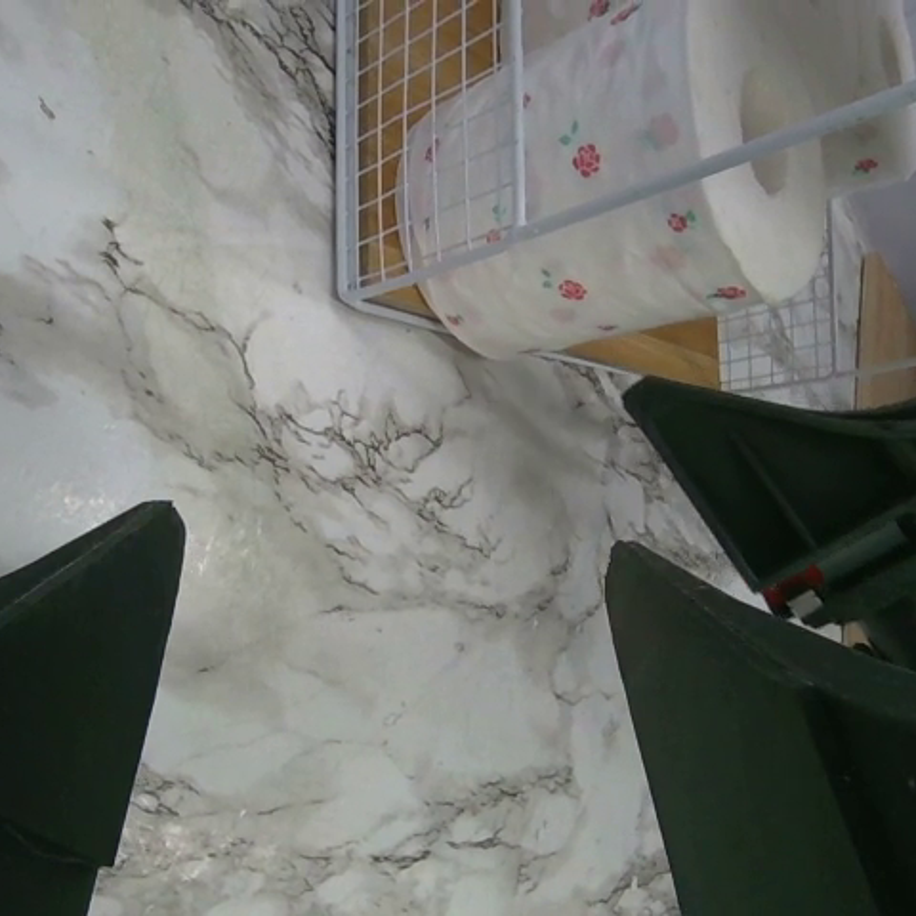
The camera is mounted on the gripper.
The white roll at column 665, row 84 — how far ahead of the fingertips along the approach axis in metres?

0.123 m

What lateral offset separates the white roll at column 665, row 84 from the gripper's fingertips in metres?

right 0.072 m

